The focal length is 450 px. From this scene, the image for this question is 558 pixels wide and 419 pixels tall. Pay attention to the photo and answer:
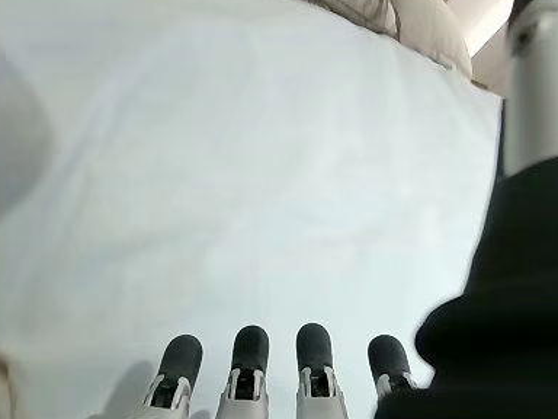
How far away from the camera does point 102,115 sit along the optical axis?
367 mm

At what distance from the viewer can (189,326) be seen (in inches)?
11.65

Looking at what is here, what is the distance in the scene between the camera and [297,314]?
31.0 cm

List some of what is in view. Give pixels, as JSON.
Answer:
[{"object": "duvet", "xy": [183, 153]}]

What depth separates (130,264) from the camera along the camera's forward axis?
1.018ft
